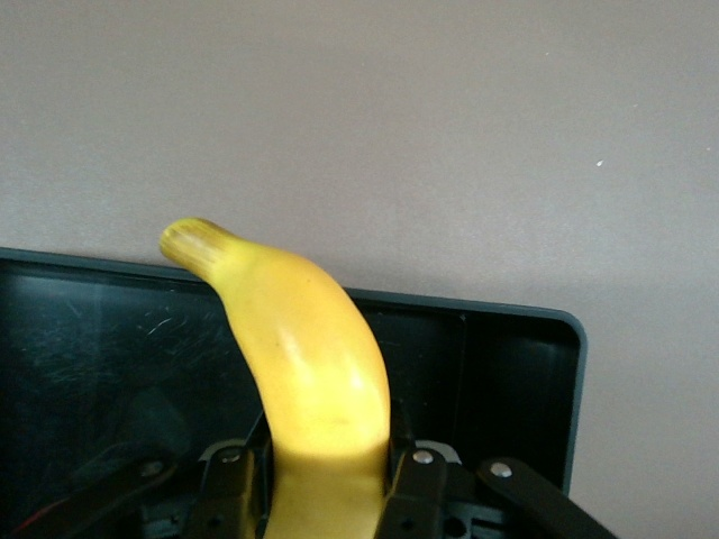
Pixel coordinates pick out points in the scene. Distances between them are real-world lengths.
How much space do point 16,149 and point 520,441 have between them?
1.005 ft

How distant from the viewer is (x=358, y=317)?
0.136m

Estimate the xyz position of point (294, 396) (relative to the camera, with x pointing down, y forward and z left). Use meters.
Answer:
(0.035, 0.125, 0.020)

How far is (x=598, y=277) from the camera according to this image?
0.283 m

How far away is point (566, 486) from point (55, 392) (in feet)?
0.857

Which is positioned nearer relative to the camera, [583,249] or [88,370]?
[88,370]

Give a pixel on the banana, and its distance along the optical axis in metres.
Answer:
(301, 371), 0.125 metres

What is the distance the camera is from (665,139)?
11.39 inches

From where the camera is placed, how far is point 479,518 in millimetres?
105

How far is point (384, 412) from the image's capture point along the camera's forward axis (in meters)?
0.129

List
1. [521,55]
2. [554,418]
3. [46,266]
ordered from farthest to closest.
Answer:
[521,55]
[46,266]
[554,418]

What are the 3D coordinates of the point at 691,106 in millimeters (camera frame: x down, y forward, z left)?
(-114, 292, -222)

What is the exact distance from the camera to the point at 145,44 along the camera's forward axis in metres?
0.242

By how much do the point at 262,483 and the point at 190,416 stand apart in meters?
0.143

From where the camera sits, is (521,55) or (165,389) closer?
(165,389)

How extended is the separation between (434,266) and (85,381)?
0.208 m

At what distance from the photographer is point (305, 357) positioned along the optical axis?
0.125 meters

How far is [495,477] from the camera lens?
0.108 meters
